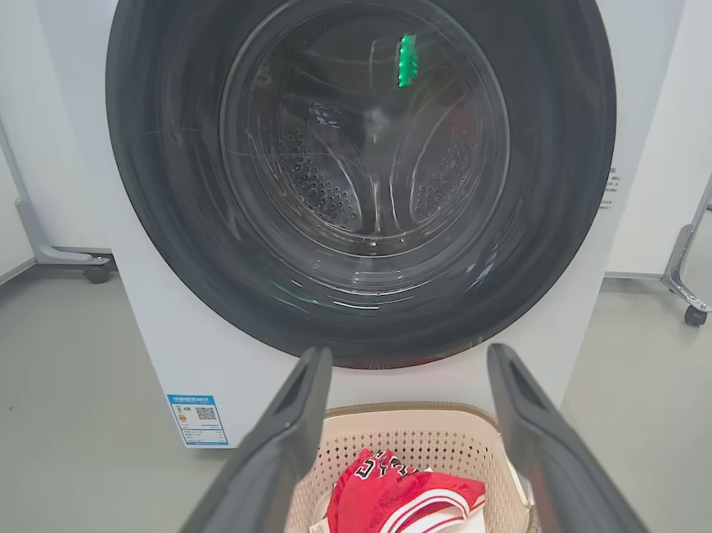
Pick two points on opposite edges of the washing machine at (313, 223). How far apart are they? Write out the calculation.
Actual size: about 49.7 cm
Opposite edges: (103, 223), (617, 223)
Size in pixels = 617 - 103 = 514 px
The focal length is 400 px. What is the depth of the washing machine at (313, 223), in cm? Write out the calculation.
Distance from the camera = focal length * actual size / size in pixels = 400 * 49.7 / 514 = 38.7 cm
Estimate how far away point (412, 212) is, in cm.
44.6
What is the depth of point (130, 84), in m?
0.304
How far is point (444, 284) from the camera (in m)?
0.431
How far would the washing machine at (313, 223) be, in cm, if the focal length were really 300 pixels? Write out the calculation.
Distance from the camera = focal length * actual size / size in pixels = 300 * 49.7 / 514 = 29.0 cm
